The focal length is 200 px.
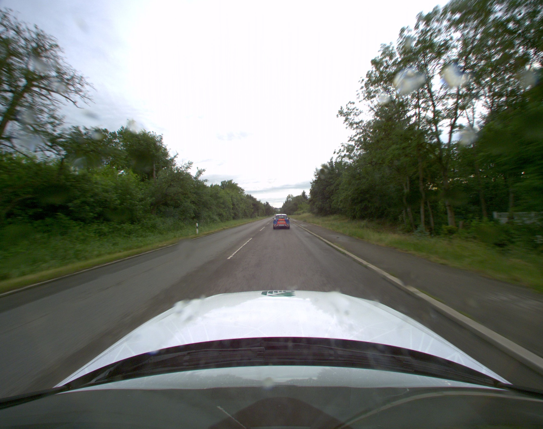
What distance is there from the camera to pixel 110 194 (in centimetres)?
1353

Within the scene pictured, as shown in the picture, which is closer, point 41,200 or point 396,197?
point 41,200

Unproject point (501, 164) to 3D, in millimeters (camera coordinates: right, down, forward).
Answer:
(7737, -1632, 6940)

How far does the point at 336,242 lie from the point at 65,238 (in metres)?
13.8

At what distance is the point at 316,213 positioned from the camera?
142 feet

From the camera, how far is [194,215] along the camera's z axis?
26.5m

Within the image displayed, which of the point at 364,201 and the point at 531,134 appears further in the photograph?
the point at 364,201

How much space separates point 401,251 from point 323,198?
90.5 ft

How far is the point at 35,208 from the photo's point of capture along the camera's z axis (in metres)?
11.7

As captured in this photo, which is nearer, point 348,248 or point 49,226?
point 348,248

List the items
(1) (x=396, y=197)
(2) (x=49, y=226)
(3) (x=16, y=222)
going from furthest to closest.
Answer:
(1) (x=396, y=197) > (2) (x=49, y=226) > (3) (x=16, y=222)

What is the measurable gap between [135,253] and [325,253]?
26.6 feet

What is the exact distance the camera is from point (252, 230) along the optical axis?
19.6 m

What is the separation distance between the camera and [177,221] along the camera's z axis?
20062mm

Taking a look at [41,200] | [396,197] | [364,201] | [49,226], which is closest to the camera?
[49,226]

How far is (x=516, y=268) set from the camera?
167 inches

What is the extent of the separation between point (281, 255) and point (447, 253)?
5.04 m

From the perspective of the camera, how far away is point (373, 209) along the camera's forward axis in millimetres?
19879

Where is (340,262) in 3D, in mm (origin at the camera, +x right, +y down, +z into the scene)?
(2049, 1522, 6399)

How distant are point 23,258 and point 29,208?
17.4ft

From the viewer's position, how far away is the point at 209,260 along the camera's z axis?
6760 mm

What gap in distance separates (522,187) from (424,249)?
9.54 ft

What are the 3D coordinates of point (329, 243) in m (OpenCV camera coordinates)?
(2.68, 1.48, 10.15)
